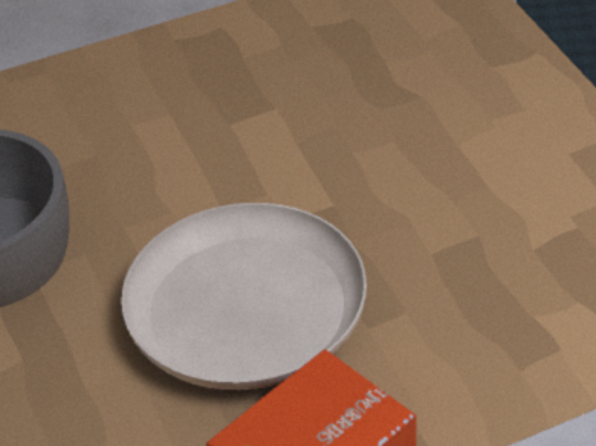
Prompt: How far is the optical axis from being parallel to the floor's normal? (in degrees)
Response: 46 degrees.

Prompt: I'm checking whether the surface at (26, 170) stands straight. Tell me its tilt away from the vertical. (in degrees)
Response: 6 degrees.

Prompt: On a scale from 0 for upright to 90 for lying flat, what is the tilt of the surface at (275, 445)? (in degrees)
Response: 90 degrees.

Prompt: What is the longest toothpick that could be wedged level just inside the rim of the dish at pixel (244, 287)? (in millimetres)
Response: 109 mm.

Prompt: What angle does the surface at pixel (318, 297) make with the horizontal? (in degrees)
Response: 0 degrees.

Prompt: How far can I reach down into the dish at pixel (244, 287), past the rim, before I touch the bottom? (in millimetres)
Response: 13 mm.

